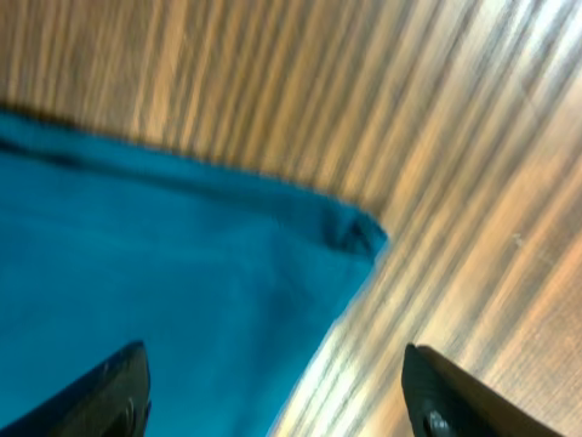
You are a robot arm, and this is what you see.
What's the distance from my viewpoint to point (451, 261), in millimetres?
Around 132 millimetres.
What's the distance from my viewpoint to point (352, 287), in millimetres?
Around 134 millimetres.
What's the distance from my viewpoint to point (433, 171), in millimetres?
Around 119 millimetres.
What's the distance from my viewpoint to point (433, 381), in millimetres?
Around 79 millimetres.
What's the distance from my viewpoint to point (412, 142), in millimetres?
Around 116 millimetres.
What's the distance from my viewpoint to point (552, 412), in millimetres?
Around 164 millimetres.
